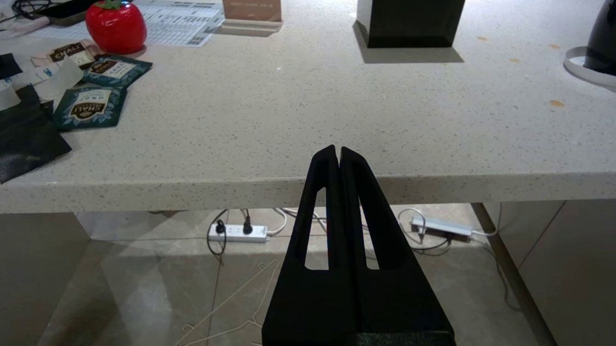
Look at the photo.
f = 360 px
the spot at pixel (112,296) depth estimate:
1.158 m
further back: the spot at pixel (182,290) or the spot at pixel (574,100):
the spot at pixel (182,290)
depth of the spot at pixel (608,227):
0.768 m
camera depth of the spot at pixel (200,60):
0.520 m
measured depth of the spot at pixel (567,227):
0.885 m
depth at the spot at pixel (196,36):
0.586 m
